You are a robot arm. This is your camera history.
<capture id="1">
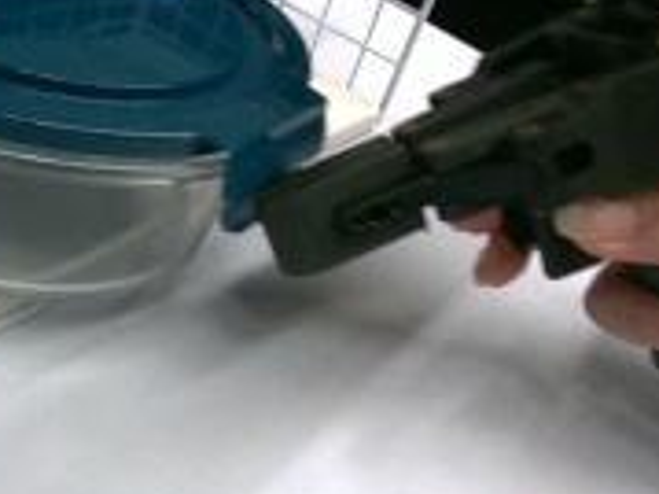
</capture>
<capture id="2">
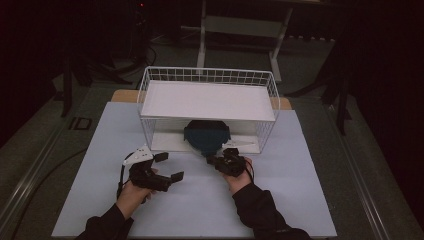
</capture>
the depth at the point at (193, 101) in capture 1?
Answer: about 214 millimeters
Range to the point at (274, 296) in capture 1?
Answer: about 281 millimeters
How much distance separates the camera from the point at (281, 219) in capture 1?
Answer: about 204 millimeters
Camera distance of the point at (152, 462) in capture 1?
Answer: about 208 millimeters
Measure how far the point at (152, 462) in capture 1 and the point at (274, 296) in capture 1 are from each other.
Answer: about 88 millimeters
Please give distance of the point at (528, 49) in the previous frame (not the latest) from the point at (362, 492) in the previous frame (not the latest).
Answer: about 135 millimeters
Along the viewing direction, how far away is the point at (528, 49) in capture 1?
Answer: about 237 millimeters
